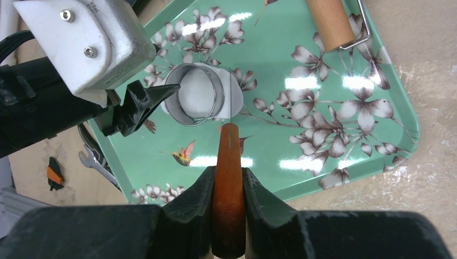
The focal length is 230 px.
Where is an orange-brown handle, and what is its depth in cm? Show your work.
Location: (227, 215)
Endpoints: (213, 190), (242, 190)
Size in pixels = 242 - 213 = 29 px
True size ~ 1.3 cm
Depth = focal length * true size / size in pixels = 230 * 1.3 / 29 = 10.3 cm
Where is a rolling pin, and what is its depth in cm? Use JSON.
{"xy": [327, 11], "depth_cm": 23.5}
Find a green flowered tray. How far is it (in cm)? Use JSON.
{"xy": [326, 120], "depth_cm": 28.6}
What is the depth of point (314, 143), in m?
0.297
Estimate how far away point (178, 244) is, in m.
0.047
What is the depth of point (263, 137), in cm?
32.2
